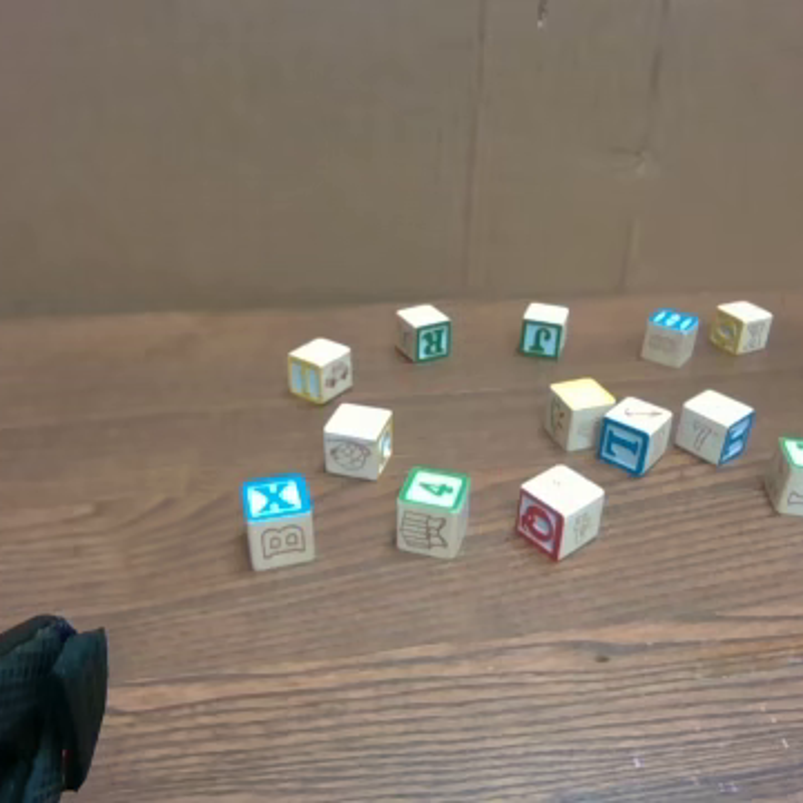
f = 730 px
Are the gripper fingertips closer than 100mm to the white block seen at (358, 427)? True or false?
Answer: False.
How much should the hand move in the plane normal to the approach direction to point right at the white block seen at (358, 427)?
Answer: Left by 41mm, down by 116mm.
